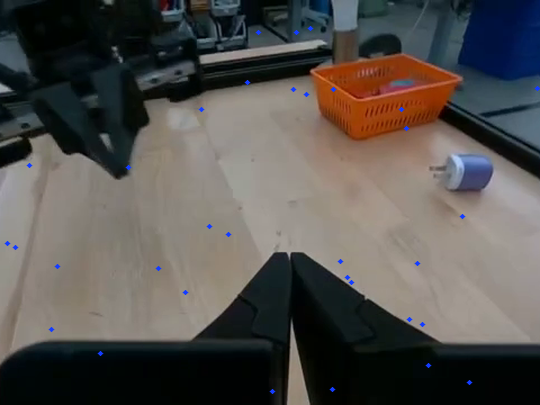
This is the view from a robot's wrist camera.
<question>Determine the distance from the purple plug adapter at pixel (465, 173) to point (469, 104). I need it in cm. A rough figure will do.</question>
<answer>252 centimetres</answer>
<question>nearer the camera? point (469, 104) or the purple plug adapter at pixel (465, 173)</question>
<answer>the purple plug adapter at pixel (465, 173)</answer>
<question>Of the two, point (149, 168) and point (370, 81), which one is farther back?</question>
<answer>point (370, 81)</answer>
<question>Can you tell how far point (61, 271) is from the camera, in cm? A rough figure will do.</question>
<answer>29 centimetres</answer>
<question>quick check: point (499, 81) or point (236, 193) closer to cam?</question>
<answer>point (236, 193)</answer>
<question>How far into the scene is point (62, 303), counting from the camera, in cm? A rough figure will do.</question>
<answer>26 centimetres</answer>
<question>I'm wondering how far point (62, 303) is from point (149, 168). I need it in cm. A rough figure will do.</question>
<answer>18 centimetres</answer>
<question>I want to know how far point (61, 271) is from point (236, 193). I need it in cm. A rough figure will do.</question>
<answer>17 centimetres</answer>
